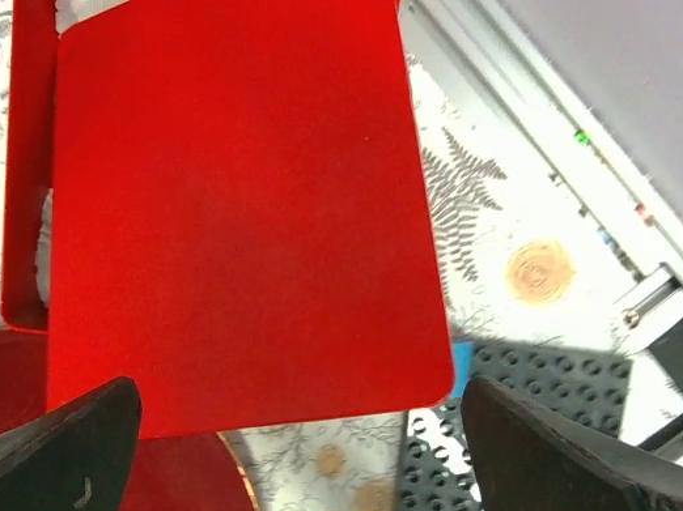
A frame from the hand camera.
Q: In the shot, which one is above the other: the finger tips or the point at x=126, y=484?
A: In the shot, the finger tips are above the point at x=126, y=484.
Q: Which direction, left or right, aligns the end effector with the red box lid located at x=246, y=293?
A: The answer is left.
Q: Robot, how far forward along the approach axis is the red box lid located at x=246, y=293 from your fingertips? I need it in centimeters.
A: I'd say 9.7 cm.
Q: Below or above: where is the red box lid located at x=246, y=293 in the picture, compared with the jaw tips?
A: The red box lid located at x=246, y=293 appears above the jaw tips in the picture.
